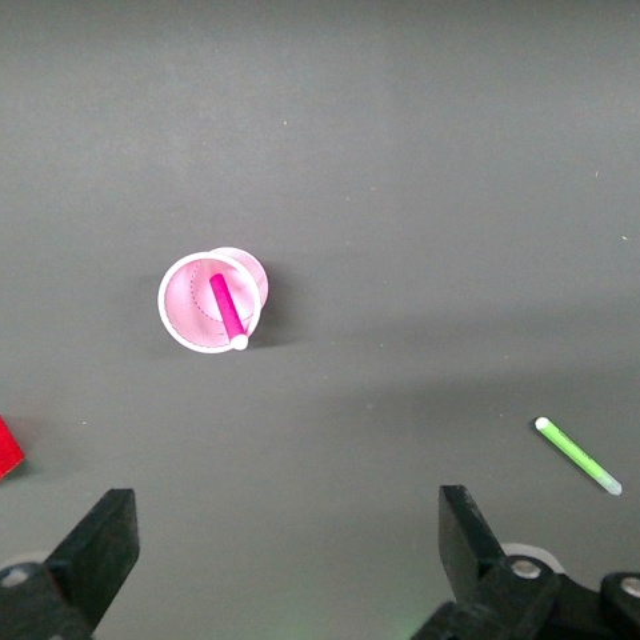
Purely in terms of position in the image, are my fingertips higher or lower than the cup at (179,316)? lower
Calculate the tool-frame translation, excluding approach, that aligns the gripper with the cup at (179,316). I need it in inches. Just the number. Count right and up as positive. -4.9, 1.7
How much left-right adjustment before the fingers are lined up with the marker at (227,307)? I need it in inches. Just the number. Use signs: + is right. -3.0
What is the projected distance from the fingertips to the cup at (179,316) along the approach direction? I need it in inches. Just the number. 12.8
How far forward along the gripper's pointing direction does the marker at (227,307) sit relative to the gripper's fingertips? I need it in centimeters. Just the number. 30.1
